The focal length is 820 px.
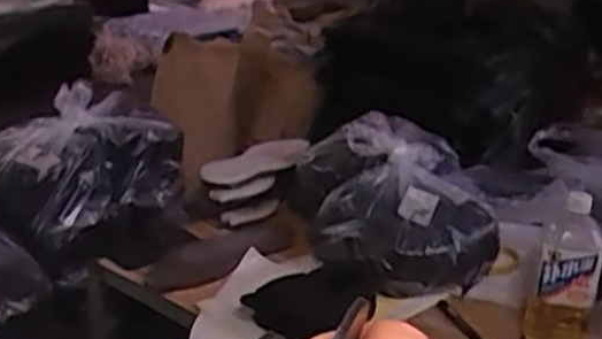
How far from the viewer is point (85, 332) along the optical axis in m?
1.517

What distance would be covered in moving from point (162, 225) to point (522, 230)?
2.223 ft

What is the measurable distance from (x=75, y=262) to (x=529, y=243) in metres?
0.831

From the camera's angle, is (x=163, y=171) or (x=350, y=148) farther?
(x=163, y=171)

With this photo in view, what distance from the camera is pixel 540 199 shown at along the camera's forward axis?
4.621ft

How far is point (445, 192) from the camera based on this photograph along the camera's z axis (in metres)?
1.372

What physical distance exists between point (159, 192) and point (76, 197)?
0.219m

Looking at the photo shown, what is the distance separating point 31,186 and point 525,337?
2.914 feet

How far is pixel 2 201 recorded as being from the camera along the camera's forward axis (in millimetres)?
1522

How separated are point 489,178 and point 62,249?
31.10 inches

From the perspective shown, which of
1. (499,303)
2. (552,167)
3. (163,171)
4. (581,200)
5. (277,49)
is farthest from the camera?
(277,49)

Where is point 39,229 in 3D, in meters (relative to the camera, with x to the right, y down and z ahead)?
(-0.481, 0.110, 1.505)

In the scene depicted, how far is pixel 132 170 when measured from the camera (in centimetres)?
160.2

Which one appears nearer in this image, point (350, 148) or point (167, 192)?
point (350, 148)

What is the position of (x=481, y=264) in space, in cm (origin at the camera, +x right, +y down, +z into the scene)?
(28.6, 15.1, 131.3)

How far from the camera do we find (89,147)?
5.078 ft

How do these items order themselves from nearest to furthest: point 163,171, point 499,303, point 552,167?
point 499,303
point 552,167
point 163,171

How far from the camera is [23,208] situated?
150.4cm

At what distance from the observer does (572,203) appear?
3.764 ft

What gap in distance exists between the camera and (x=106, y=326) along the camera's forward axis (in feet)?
5.004

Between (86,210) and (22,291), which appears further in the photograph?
(86,210)

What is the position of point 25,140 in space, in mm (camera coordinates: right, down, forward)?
(-502, -52, 1488)

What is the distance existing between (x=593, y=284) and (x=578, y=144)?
374 mm
